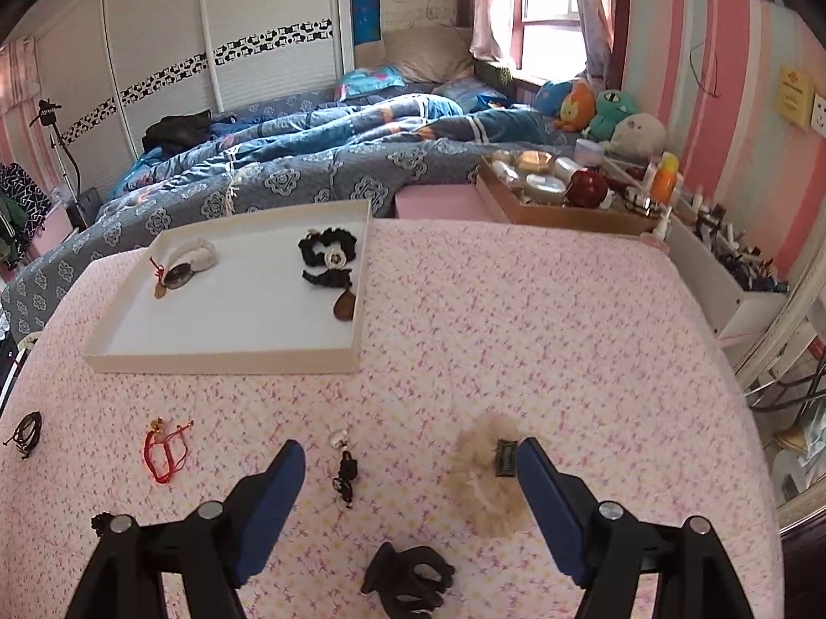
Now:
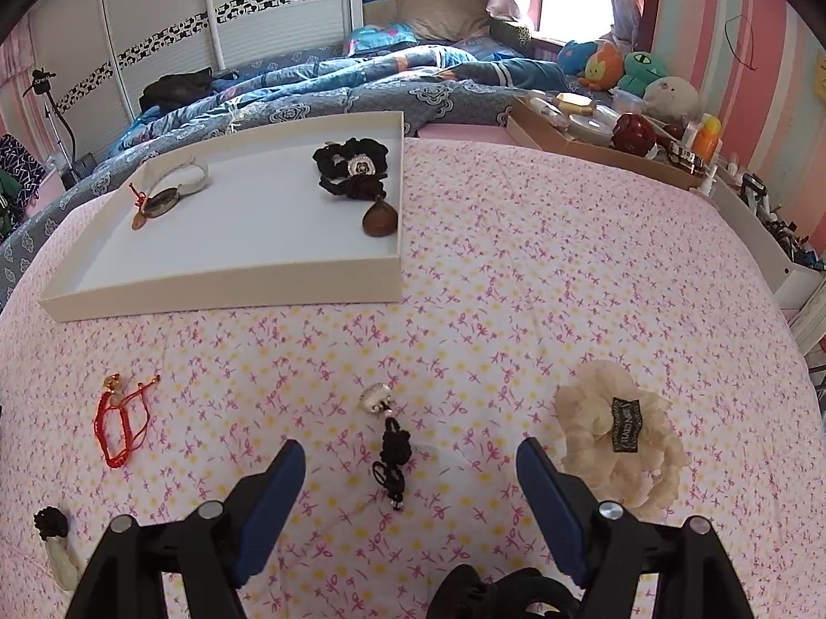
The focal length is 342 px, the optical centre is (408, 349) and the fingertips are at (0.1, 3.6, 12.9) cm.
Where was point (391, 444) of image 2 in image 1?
[345, 467]
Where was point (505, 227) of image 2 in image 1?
[442, 306]
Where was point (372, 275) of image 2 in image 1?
[337, 357]
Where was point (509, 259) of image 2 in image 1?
[440, 335]
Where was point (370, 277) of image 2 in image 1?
[336, 358]
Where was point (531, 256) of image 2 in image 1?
[458, 331]
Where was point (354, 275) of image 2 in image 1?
[324, 357]
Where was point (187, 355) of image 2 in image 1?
[212, 407]
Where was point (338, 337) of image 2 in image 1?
[315, 397]
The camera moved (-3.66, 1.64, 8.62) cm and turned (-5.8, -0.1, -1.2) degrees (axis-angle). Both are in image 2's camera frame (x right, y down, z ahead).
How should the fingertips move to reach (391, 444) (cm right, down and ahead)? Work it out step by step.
Match in image 1: (345, 467)
Lens distortion: too large to triangulate
Depth ≈ 13.9 cm
Right of the camera = (x − centre x) × depth / focal length = (391 − 408) × 13.9 / 342 = -0.7 cm
Down from the camera = (y − centre y) × depth / focal length = (444 − 349) × 13.9 / 342 = 3.9 cm
From the fingertips = (right, down, depth) − fingertips = (-0.7, 3.9, 13.9) − (0.1, 3.6, 12.9) = (-0.8, 0.3, 1.0) cm
Would the fingertips close on that exact spot? maybe
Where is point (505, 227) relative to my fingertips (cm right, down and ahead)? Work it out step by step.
Match in image 1: (442, 306)
Lens distortion: too large to triangulate
Depth ≈ 22.8 cm
Right of the camera ≈ 7.0 cm
Down from the camera ≈ -8.9 cm
From the fingertips = (right, down, depth) − fingertips = (7.0, -8.9, 22.8) − (0.1, 3.6, 12.9) = (6.9, -12.5, 9.9) cm
Would the fingertips close on that exact spot? no
